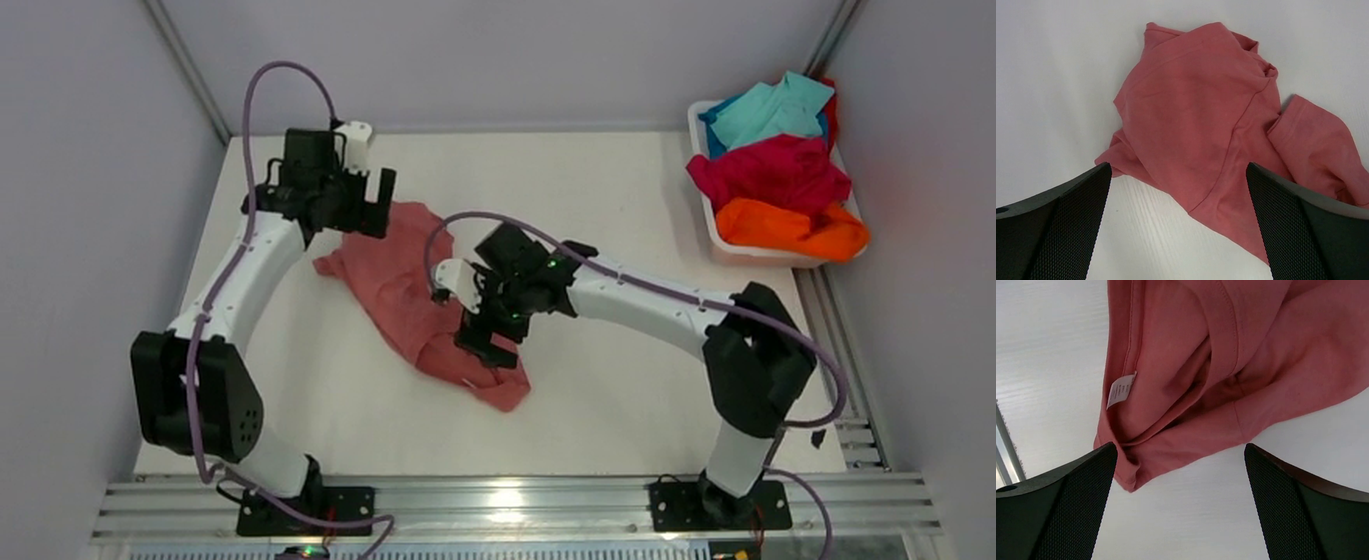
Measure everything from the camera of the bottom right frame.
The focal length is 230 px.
distance camera to the white label at (1121, 391):
19cm
the spot at pixel (1114, 365) z-depth:
18cm
the spot at pixel (1191, 442) depth from viewpoint:
21cm
depth reading for the spot at pixel (1106, 464):
13cm
measured depth of the spot at pixel (1298, 497):
8cm
the spot at pixel (1246, 522) depth value:
25cm
the spot at pixel (1052, 352) minus the spot at pixel (1340, 360) depth:
3cm
